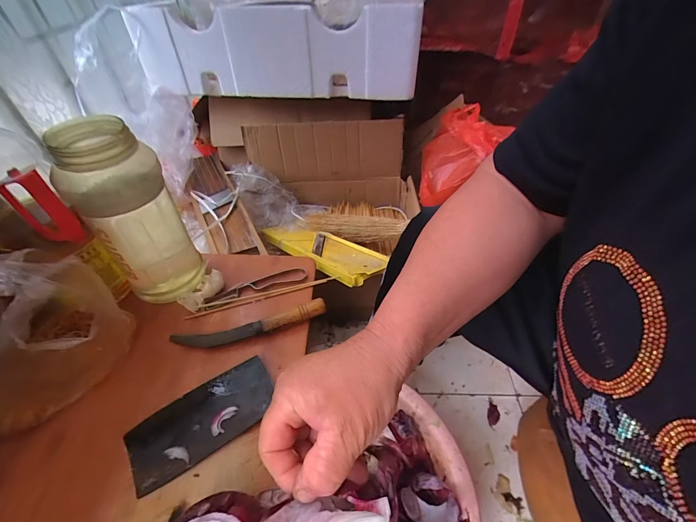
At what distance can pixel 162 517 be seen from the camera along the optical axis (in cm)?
33.9

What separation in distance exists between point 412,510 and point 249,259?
18.02 inches

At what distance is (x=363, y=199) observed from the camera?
900 mm

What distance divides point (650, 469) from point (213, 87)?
0.905 m

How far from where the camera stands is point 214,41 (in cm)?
71.6

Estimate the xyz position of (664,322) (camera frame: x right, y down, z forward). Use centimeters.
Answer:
(15.6, 3.1, 16.3)

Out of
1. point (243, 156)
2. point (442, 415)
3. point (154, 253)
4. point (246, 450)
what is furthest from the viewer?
point (243, 156)

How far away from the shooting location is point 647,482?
176 mm

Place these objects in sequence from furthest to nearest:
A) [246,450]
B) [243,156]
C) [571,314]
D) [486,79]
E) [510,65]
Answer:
[486,79], [510,65], [243,156], [246,450], [571,314]

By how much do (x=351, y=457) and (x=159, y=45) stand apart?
2.737 ft

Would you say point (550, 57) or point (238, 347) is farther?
point (550, 57)

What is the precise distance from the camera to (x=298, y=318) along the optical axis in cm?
48.3

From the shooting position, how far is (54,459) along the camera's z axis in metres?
0.370

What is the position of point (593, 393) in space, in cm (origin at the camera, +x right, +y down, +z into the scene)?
(15.2, 8.2, 20.4)

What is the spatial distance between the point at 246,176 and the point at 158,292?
1.342ft

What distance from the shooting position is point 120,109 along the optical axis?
68.5cm

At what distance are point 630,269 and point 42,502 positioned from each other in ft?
1.844

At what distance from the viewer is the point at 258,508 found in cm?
31.2

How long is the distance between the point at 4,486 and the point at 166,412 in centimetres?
16.3

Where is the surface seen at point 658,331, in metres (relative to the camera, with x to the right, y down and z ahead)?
(0.156, 0.035, 0.165)

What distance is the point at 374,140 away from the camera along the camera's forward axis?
2.591 feet

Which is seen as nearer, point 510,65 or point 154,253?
point 154,253

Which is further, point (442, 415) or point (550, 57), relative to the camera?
point (550, 57)
